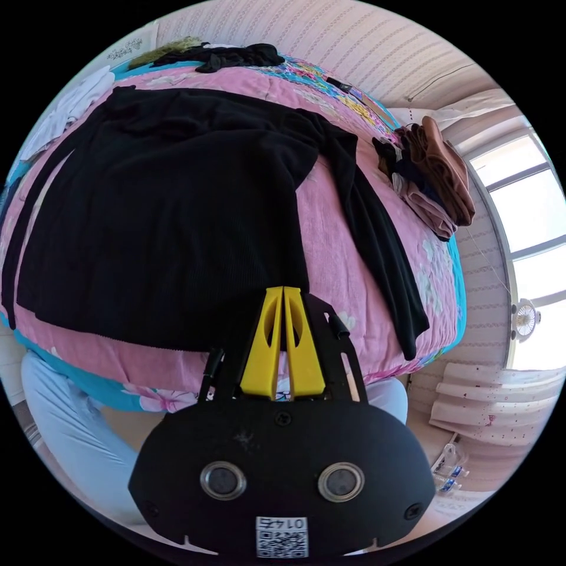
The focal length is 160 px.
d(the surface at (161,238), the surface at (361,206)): 26 centimetres
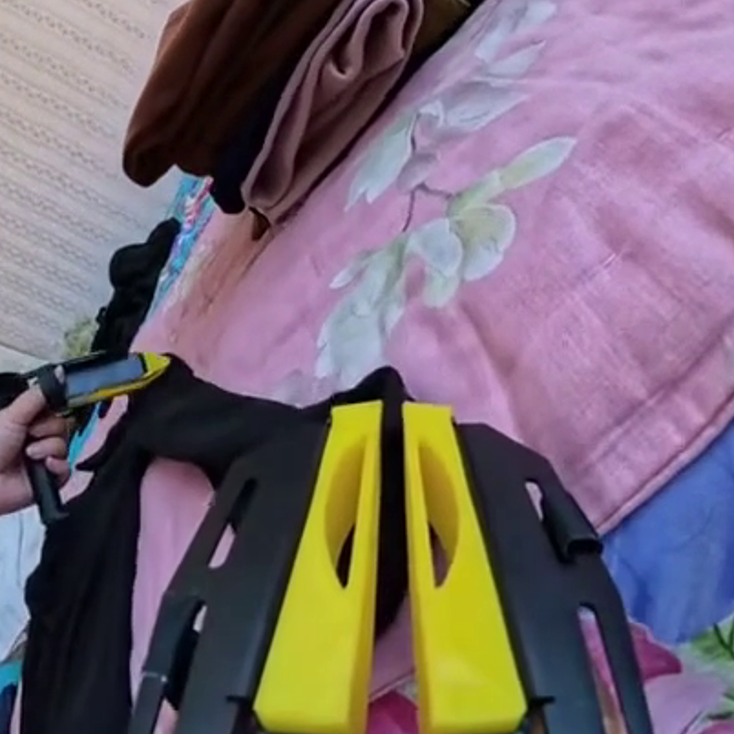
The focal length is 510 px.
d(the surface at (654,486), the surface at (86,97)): 211 centimetres
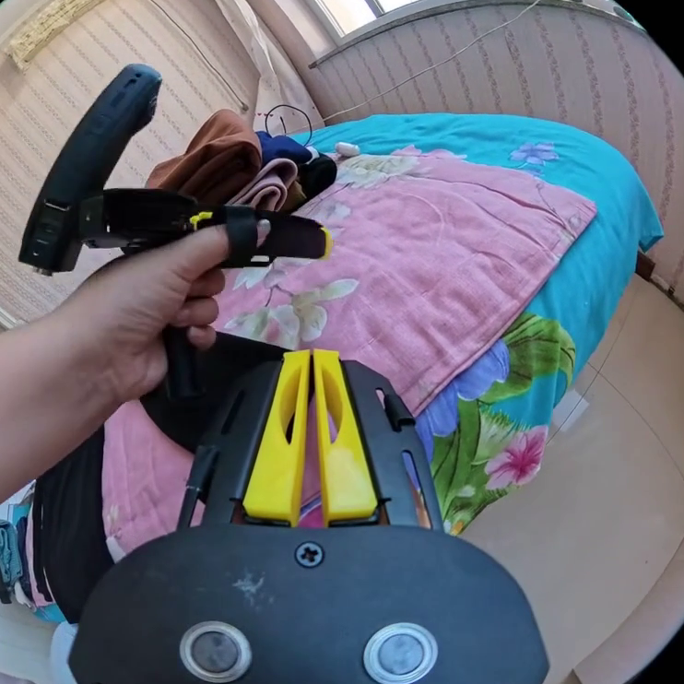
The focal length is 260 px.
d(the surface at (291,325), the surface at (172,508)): 21 centimetres
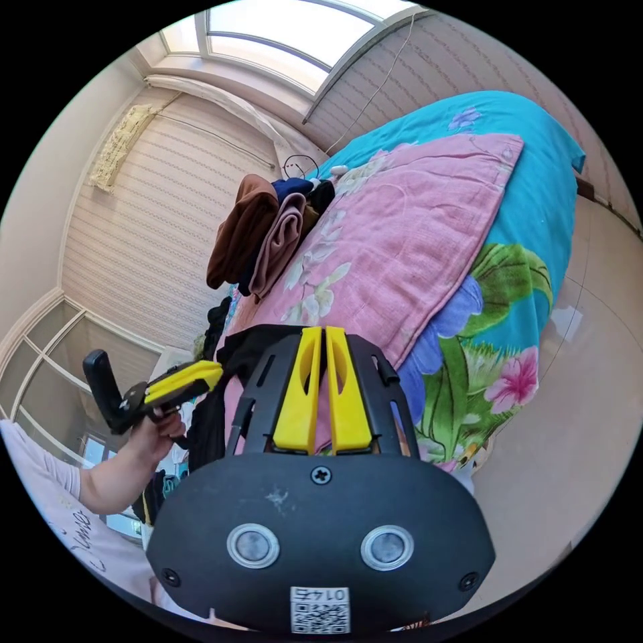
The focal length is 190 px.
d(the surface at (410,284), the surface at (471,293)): 5 centimetres
